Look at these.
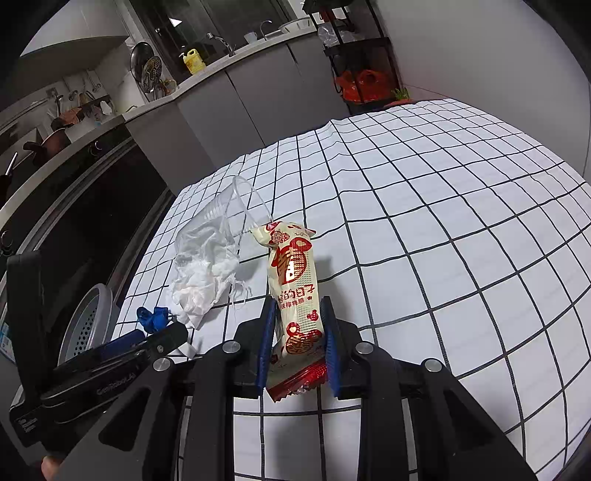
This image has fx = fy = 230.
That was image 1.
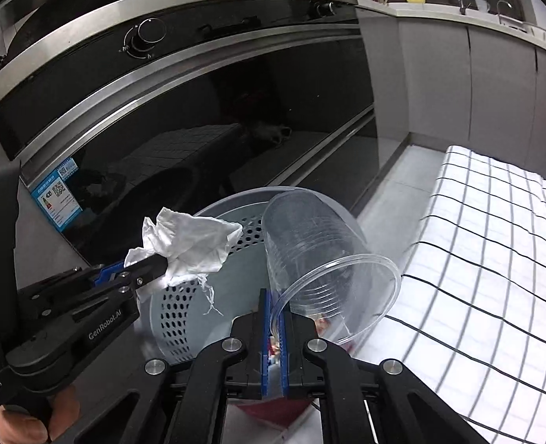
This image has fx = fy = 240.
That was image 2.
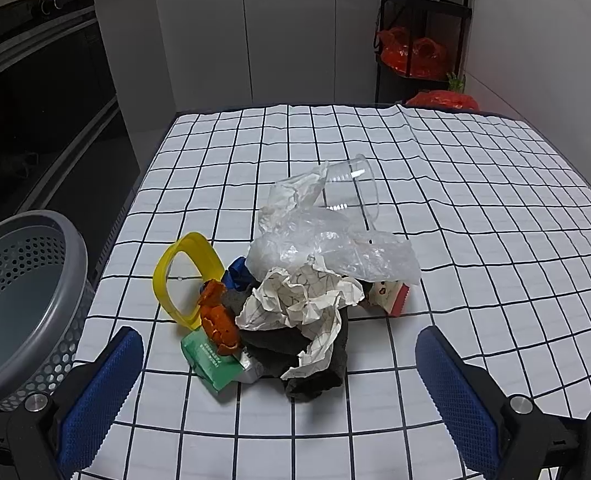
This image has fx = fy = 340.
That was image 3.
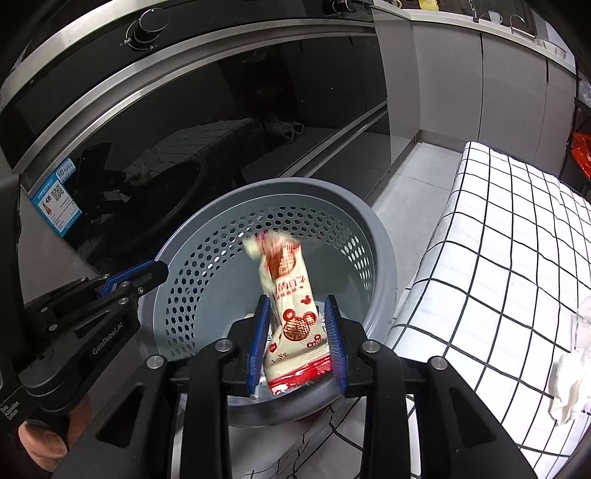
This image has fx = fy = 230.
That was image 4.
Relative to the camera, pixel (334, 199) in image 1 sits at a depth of 22.8 centimeters.
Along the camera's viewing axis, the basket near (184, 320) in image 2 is 30.3 centimeters out.
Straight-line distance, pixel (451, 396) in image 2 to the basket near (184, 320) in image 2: 32.7 centimeters.
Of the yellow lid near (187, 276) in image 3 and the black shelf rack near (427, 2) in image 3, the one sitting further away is the black shelf rack.
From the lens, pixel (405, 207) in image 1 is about 18.7 centimeters away.
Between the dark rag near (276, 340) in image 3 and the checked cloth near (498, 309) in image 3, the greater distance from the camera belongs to the checked cloth.
